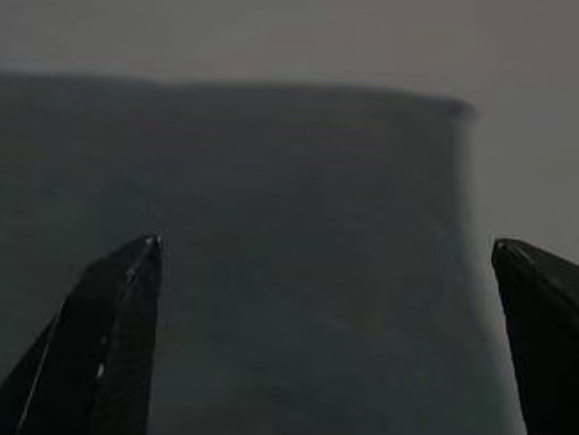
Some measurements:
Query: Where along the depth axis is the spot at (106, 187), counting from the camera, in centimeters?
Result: 37.2 centimeters.
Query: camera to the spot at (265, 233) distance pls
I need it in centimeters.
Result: 37.0 centimeters.
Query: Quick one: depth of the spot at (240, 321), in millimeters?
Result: 341 millimeters.
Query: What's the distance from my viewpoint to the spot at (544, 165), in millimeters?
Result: 548 millimeters.
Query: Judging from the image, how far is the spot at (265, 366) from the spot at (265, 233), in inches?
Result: 2.7 inches.
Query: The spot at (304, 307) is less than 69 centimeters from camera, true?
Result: Yes.
